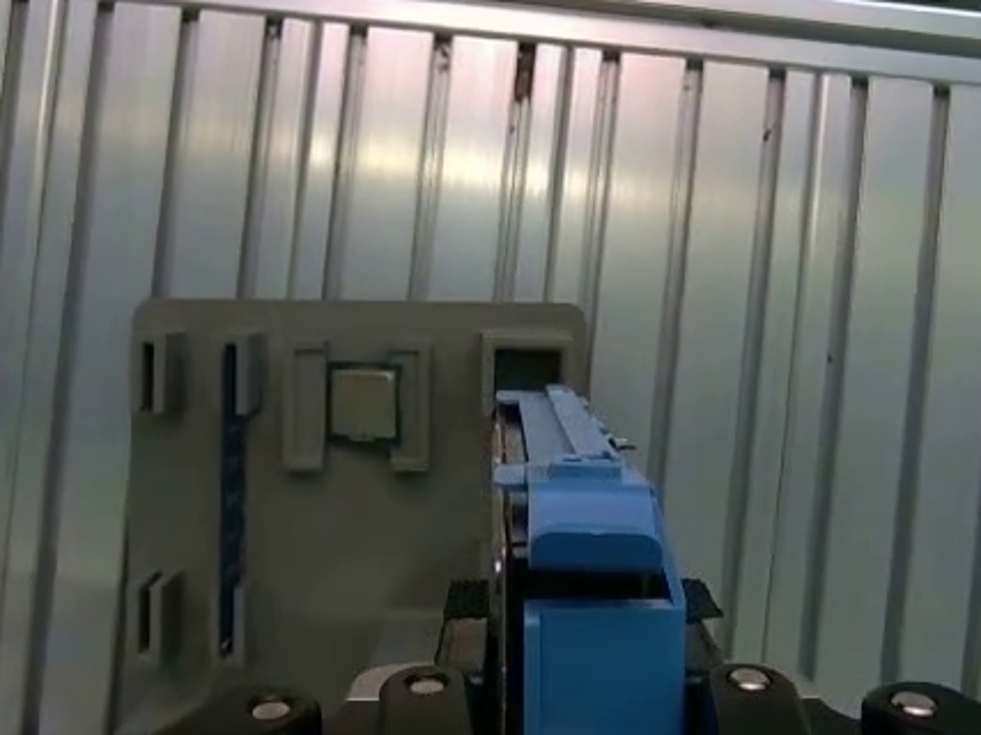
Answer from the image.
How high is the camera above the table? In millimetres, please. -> The camera is at 428 mm.
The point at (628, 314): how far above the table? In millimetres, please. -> Its height is 0 mm.
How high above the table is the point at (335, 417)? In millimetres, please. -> It's 18 mm up.
